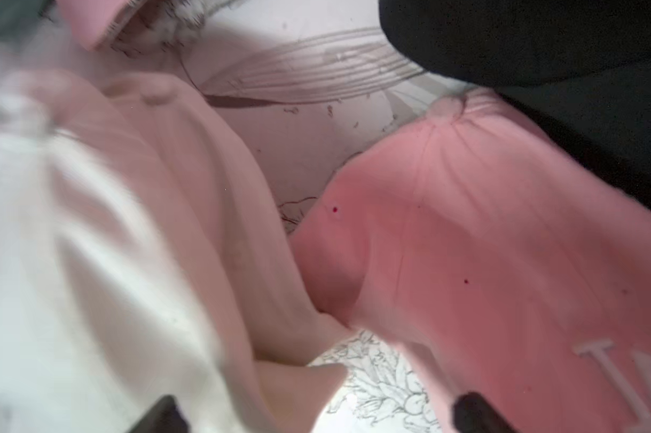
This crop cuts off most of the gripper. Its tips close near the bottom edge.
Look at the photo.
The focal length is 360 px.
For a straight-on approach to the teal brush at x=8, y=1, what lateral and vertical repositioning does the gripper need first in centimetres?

23.7 centimetres to the left, 10.0 centimetres up.

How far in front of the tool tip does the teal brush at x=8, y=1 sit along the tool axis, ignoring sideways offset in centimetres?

~24.5 centimetres.

